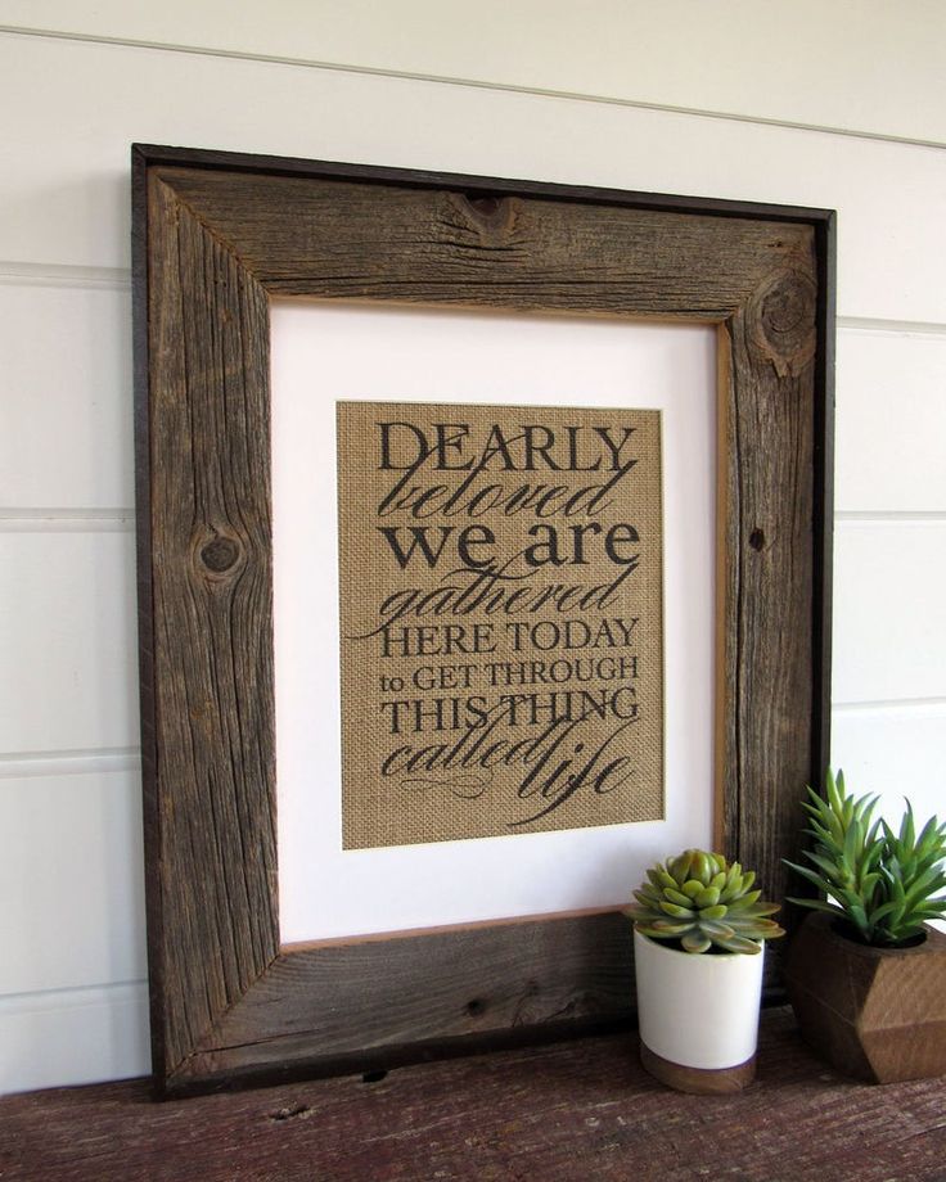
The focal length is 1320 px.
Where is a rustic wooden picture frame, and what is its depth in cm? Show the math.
Pixel: (229, 576)
Opposite edges: (287, 1070), (544, 184)
Size in the image = sqrt((544 - 287)**2 + (1070 - 184)**2) = 923 px
Physical size ~ 48.5 cm
Depth = focal length * physical size / size in the image = 1320 * 48.5 / 923 = 69.4 cm
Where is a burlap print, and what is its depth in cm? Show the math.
Pixel: (496, 621)
Opposite edges: (496, 833), (500, 409)
Size in the image = sqrt((500 - 496)**2 + (833 - 409)**2) = 424 px
Physical size ~ 23.2 cm
Depth = focal length * physical size / size in the image = 1320 * 23.2 / 424 = 72.2 cm
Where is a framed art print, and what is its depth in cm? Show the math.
Pixel: (460, 589)
Opposite edges: (357, 1064), (544, 190)
Size in the image = sqrt((544 - 357)**2 + (1064 - 190)**2) = 894 px
Physical size ~ 48.3 cm
Depth = focal length * physical size / size in the image = 1320 * 48.3 / 894 = 71.3 cm
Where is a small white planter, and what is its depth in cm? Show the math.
Pixel: (698, 1015)
Opposite edges: (658, 941), (726, 1090)
Size in the image = sqrt((726 - 658)**2 + (1090 - 941)**2) = 164 px
Physical size ~ 8.5 cm
Depth = focal length * physical size / size in the image = 1320 * 8.5 / 164 = 68.4 cm
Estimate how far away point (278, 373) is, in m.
0.69
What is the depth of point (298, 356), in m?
0.69
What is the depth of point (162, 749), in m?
0.67
